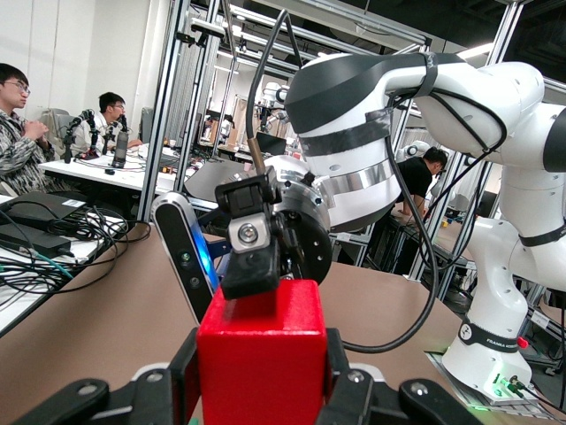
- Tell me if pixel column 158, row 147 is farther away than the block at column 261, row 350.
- Yes
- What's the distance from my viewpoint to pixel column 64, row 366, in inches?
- It's roughly 22.9 inches from the lens.
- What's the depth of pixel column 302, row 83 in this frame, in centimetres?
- 36.9 centimetres from the camera.
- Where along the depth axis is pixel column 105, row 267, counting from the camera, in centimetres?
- The camera is 94.9 centimetres from pixel column 105, row 267.
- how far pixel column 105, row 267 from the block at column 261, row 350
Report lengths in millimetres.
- 964 millimetres
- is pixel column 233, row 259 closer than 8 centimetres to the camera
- No
